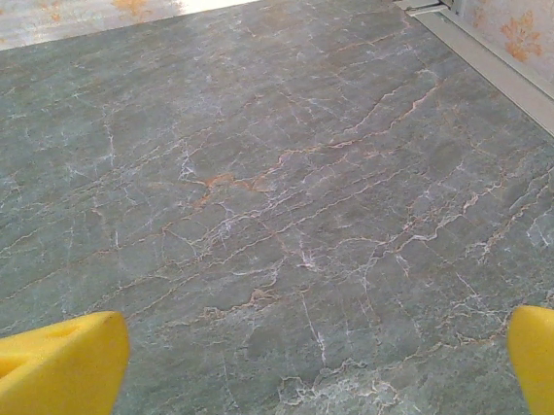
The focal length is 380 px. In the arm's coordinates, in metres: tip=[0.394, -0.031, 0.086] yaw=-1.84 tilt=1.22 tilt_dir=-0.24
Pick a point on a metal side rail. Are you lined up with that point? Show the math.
Metal side rail: at (525, 80)
Going straight down, the gripper lands at: (332, 404)
Gap right in the image ~ 0.167 m
Gap up in the image ~ 0.239 m
Image right, in the arm's axes = (cos(yaw), sin(yaw)) = (cos(-1.84), sin(-1.84)) = (-0.266, -0.964)
Image up, in the arm's axes = (-sin(yaw), cos(yaw)) = (0.964, -0.266)
Move = gap right * image right + gap up * image up = 0.167 * (-0.266, -0.964) + 0.239 * (0.964, -0.266) = (0.186, -0.225) m
Goal = tip + move = (0.394, -0.031) + (0.186, -0.225) = (0.580, -0.256) m
Length of the move = sqrt(0.186**2 + (-0.225)**2) = 0.292 m
Lined up (within 0.02 m)? 0.292 >= 0.02, so no
